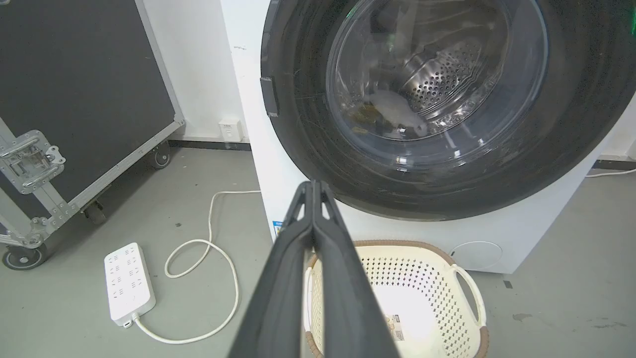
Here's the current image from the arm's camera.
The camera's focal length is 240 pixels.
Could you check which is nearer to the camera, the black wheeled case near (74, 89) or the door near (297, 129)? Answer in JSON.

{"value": "door"}

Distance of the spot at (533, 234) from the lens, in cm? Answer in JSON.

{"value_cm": 49.3}

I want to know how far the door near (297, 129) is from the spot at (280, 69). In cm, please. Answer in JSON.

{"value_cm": 9.9}

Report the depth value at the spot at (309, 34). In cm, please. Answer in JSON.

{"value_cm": 34.2}

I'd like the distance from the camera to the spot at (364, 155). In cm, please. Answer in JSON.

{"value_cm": 45.0}

